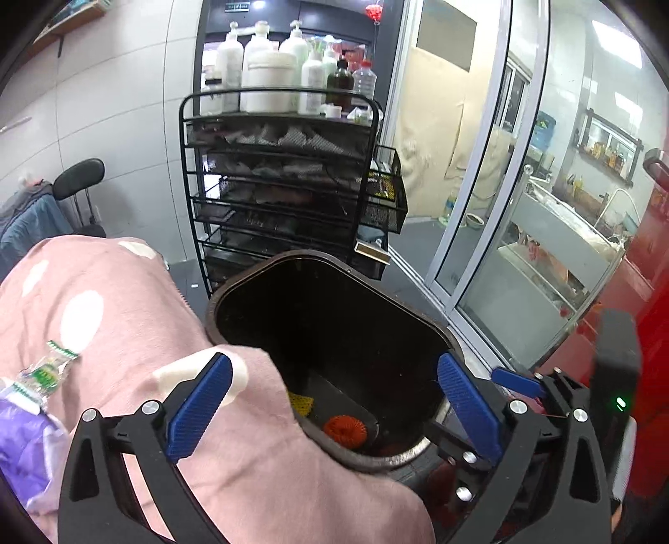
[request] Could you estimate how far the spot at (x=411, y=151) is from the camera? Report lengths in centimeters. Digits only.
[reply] 145
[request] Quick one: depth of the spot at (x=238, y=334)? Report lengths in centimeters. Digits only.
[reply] 35
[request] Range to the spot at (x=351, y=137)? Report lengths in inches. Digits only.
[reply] 19
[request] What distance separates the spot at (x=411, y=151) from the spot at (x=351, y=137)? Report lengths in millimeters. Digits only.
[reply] 1192
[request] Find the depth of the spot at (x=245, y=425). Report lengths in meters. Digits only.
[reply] 0.15
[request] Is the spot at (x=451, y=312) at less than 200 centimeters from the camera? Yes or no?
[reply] Yes.
